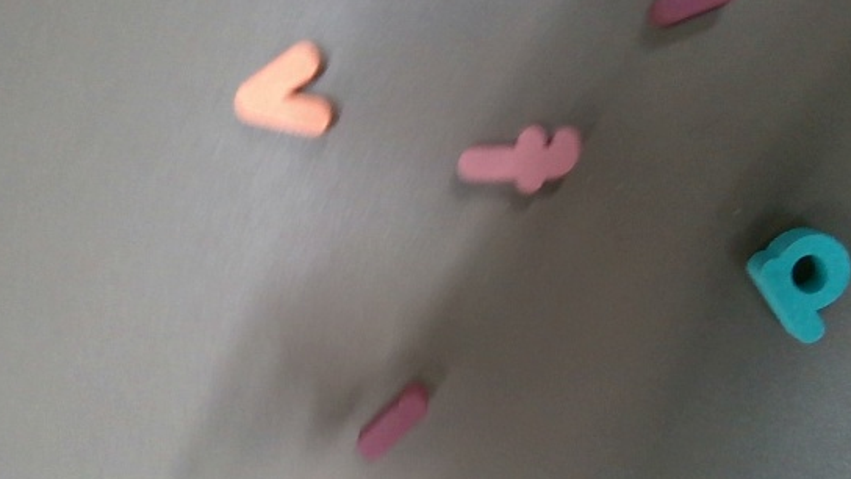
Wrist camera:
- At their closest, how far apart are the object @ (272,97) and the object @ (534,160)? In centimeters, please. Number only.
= 3.7
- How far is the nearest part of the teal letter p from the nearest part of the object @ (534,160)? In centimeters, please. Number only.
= 6.2
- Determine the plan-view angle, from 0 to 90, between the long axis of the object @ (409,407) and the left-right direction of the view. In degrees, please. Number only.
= 47
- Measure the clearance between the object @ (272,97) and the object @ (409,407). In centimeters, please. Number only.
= 8.1
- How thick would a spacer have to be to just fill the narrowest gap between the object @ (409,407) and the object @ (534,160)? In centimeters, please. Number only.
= 6.6
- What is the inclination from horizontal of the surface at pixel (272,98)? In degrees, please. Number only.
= 4
